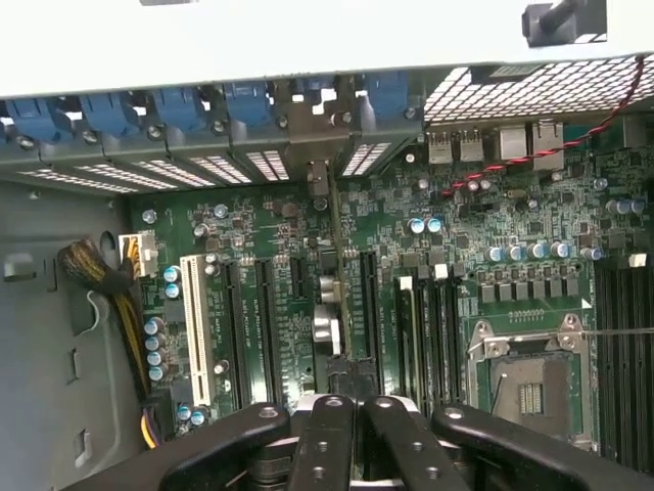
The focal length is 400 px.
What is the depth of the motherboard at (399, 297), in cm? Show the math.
Real size ≈ 30.8 cm
Edge pixels: (142, 294), (647, 300)
Apparent size = √((647 - 142)² + (300 - 294)²) = 505 px
Distance = focal length · real size / apparent size = 400 · 30.8 / 505 = 24.4 cm
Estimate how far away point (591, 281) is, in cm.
24.6
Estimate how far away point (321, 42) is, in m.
0.087
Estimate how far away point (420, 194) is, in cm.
24.0
